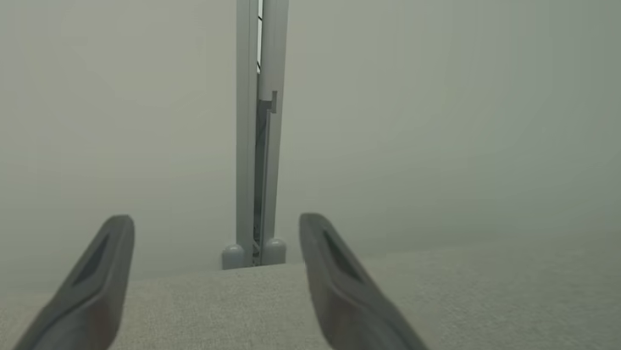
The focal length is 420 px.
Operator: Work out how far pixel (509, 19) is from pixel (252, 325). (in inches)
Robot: Around 25.6 inches.
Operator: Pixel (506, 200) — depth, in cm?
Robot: About 87.3 centimeters.
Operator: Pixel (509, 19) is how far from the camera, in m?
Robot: About 0.740 meters from the camera.
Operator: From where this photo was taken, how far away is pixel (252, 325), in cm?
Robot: About 34.2 centimeters.
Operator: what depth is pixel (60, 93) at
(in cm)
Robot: The camera is 54.7 centimeters from pixel (60, 93).
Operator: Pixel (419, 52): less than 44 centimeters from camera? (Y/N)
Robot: N
